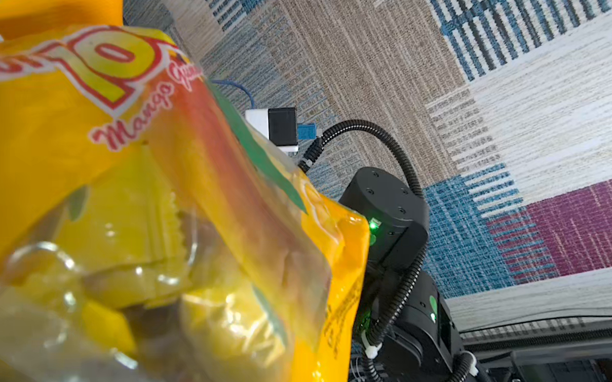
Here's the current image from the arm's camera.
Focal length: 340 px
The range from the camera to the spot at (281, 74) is 62 centimeters.
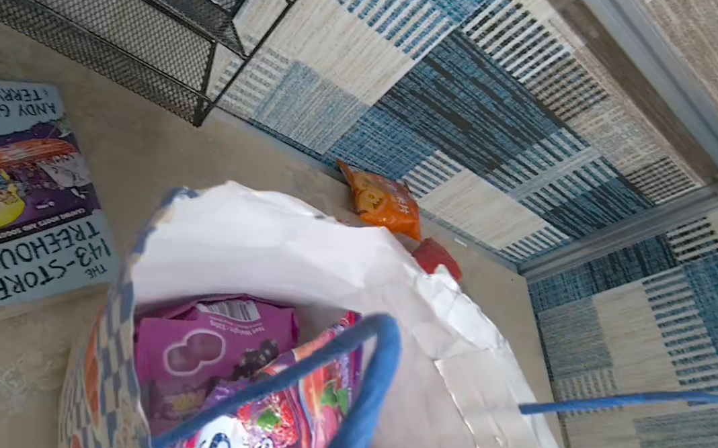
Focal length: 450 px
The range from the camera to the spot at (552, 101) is 67 centimeters.
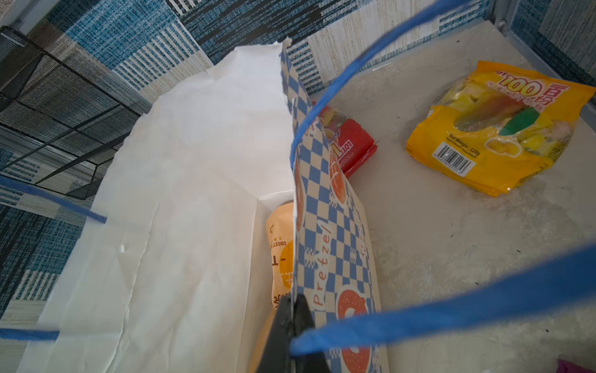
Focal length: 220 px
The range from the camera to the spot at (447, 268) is 29 centimeters.
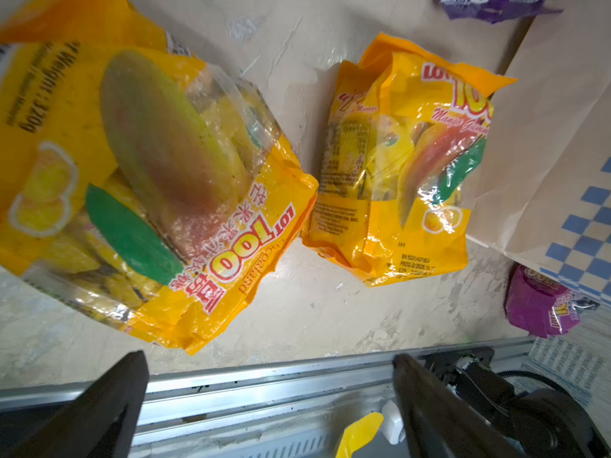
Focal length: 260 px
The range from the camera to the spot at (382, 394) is 38 centimeters.
